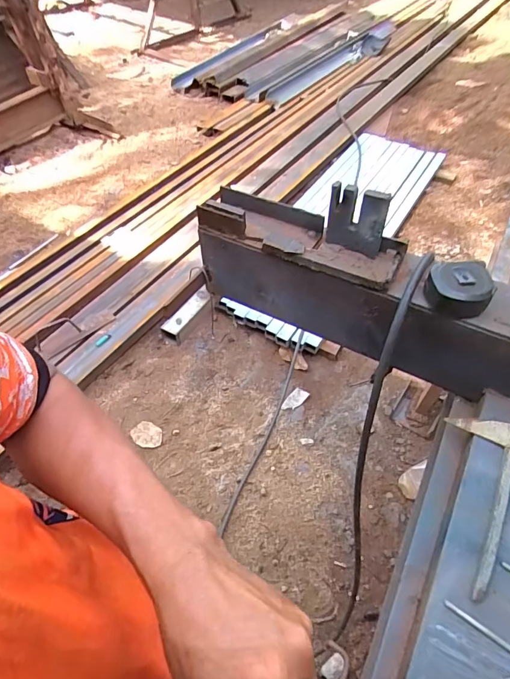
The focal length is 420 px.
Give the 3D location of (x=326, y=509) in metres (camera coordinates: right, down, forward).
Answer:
(0.237, 0.562, 1.377)

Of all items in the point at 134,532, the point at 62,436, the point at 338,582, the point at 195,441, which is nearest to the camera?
the point at 134,532

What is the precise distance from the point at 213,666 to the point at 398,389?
158.3cm

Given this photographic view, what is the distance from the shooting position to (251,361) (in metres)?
1.74

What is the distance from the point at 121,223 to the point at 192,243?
438 millimetres

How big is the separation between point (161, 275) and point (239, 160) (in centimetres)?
116.8

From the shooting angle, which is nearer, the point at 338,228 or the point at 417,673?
the point at 417,673

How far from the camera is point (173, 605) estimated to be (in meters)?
0.24

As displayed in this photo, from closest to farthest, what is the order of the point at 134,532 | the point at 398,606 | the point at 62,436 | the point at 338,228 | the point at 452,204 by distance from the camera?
the point at 134,532, the point at 62,436, the point at 398,606, the point at 338,228, the point at 452,204

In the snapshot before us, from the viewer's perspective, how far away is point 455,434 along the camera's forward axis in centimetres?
65.2

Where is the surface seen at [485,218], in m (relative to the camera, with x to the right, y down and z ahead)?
(1.396, -0.733, 2.527)

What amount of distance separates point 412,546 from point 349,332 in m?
0.34

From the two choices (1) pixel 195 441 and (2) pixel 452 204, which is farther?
(2) pixel 452 204

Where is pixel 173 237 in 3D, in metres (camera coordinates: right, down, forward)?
(-0.413, -0.517, 2.120)

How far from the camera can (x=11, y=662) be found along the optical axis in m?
0.18

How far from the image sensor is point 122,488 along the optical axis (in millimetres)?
303

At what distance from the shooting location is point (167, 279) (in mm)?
1945

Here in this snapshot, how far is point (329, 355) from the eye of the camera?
1765mm

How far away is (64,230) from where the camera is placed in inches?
88.59

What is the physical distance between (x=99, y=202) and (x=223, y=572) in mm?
2500

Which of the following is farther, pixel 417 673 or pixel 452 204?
pixel 452 204

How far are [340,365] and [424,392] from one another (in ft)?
1.13

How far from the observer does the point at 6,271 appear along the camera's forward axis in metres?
2.08
